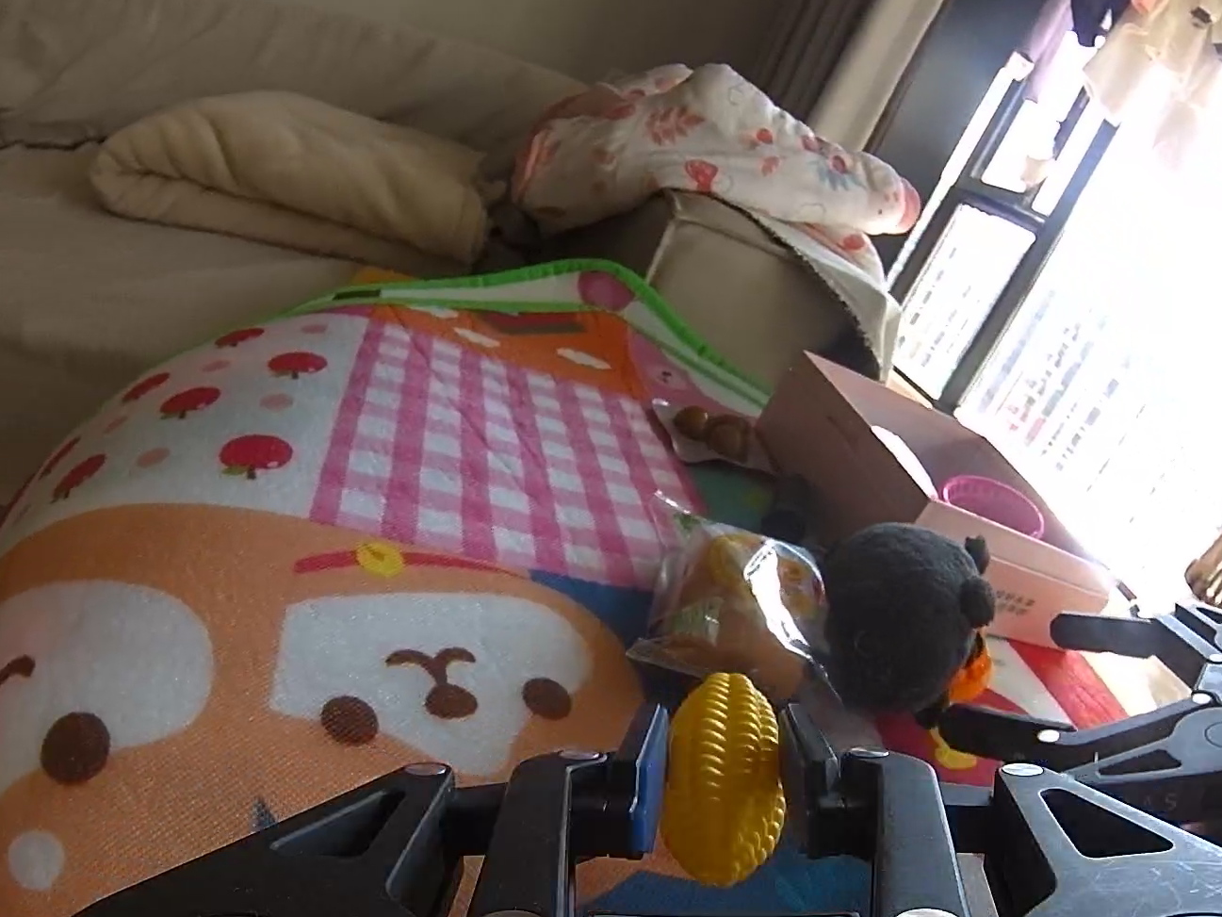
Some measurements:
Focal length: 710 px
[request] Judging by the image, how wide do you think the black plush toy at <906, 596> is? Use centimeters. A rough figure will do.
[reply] Measured across, the black plush toy at <906, 596> comes to 6 cm.
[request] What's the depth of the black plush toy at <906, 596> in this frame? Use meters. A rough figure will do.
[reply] The distance between the lens and the black plush toy at <906, 596> is 0.26 m.
